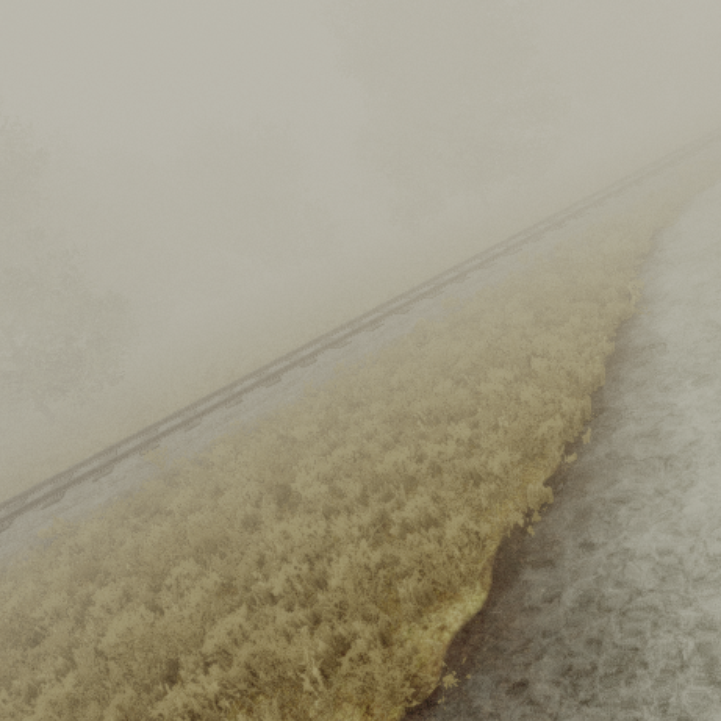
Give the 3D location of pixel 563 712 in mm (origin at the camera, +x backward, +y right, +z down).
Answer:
(-4317, 1706, 2912)

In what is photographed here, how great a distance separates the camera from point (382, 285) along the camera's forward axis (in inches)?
1015

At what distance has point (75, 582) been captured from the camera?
9226 millimetres

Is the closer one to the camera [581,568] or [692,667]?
[692,667]

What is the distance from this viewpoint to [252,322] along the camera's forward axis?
102 feet

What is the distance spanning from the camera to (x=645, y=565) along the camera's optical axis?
5205 mm

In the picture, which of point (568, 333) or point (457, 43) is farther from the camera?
point (457, 43)

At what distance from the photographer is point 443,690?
4.80 meters

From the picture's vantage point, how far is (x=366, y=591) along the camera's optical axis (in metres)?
5.79

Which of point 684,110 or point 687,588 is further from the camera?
point 684,110

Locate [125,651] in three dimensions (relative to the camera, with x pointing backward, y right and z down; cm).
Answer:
(-644, -280, 347)

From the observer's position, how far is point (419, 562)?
6236mm

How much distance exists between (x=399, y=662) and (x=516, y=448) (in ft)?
10.9

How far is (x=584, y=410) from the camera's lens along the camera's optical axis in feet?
25.2

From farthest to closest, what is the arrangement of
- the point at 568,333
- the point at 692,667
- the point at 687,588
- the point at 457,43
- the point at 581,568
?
the point at 457,43, the point at 568,333, the point at 581,568, the point at 687,588, the point at 692,667

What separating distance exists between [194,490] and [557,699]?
8897mm

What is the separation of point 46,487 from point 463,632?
13.6 meters

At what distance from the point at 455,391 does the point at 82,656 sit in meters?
7.08

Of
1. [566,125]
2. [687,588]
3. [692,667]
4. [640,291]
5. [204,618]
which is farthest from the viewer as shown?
[566,125]

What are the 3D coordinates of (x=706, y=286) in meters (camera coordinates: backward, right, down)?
(-10.49, 7.56, -1.62)

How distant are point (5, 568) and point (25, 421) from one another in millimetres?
26139
